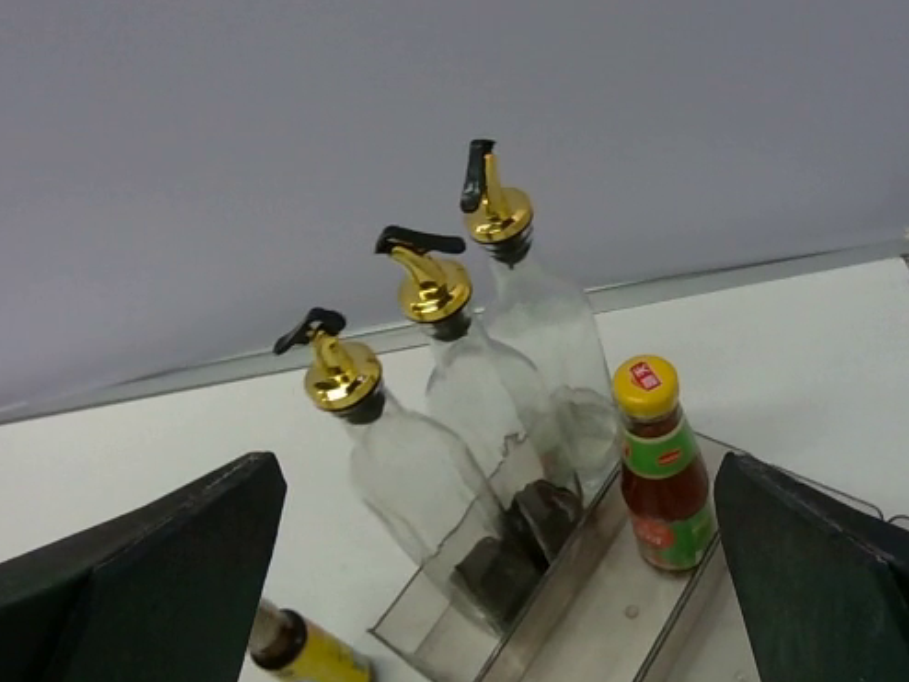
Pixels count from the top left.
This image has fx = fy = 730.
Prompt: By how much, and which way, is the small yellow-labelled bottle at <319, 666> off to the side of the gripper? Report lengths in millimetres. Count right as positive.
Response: -107

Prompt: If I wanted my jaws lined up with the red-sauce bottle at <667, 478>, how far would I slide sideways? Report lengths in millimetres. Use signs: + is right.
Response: +94

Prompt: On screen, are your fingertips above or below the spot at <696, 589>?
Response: above

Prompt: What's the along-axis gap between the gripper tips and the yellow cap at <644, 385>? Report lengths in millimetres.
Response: 146

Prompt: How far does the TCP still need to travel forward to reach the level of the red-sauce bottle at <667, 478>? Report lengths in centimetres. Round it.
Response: 13

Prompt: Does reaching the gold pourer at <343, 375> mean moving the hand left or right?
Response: left

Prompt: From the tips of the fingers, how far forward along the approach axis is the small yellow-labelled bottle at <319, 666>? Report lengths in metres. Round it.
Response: 0.07

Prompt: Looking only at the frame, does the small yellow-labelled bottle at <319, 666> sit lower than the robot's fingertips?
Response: yes

